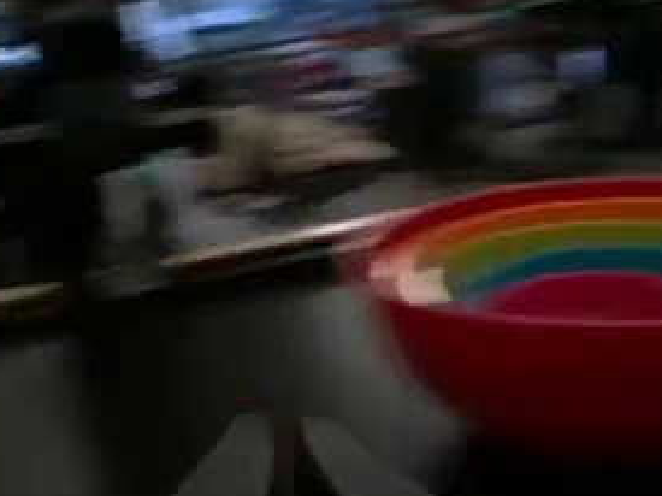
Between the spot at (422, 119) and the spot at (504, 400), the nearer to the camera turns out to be the spot at (504, 400).
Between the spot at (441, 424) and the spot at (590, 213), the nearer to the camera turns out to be the spot at (441, 424).
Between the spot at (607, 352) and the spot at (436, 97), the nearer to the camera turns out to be the spot at (607, 352).
